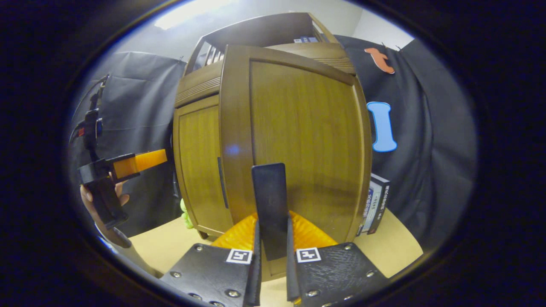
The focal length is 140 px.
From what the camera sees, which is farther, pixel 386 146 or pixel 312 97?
pixel 386 146

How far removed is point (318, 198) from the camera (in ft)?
0.59

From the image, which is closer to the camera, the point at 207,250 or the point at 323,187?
the point at 207,250

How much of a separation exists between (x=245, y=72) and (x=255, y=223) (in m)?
0.19

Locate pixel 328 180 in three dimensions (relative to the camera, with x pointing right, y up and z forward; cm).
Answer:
(7.9, -3.9, 18.5)

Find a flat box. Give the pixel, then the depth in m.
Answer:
(271, 207), 0.121 m

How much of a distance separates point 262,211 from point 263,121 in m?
0.11

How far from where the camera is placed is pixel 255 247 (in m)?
0.08

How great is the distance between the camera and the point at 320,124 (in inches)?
6.91

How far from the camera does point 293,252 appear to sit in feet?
0.23

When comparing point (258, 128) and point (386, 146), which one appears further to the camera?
point (386, 146)

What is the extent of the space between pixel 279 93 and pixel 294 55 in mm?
88

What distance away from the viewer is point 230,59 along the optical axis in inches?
4.76

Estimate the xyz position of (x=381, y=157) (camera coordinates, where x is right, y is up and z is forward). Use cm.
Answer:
(61.4, -0.7, 60.9)

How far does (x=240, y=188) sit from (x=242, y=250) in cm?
7.7

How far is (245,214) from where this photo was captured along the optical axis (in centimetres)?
13.8

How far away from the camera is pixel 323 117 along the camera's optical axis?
0.18 metres

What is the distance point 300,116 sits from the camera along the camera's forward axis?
16.5 centimetres
